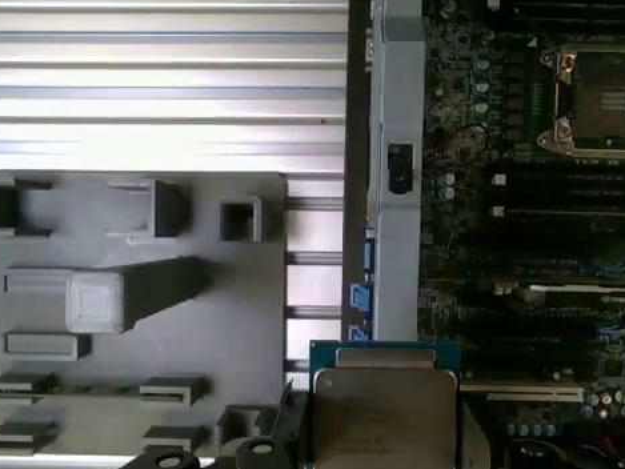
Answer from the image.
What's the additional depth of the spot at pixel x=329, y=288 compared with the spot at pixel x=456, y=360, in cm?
About 22.2 cm further away.
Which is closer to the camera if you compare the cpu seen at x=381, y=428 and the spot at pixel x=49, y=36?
It's the cpu seen at x=381, y=428.
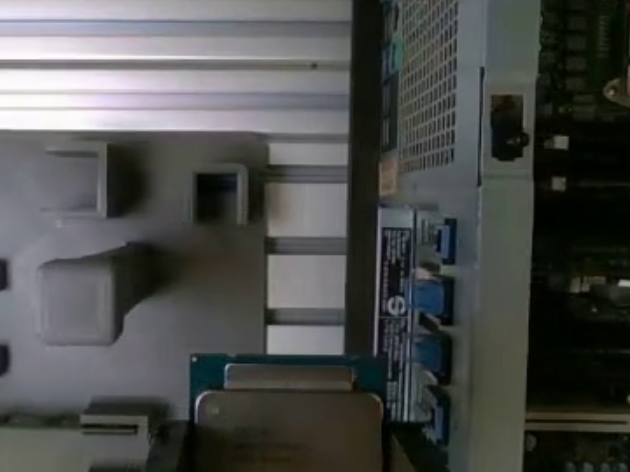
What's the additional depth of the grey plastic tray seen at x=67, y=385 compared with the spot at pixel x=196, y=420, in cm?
About 21.2 cm further away.
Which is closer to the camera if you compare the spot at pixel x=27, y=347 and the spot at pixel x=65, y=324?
It's the spot at pixel x=65, y=324.
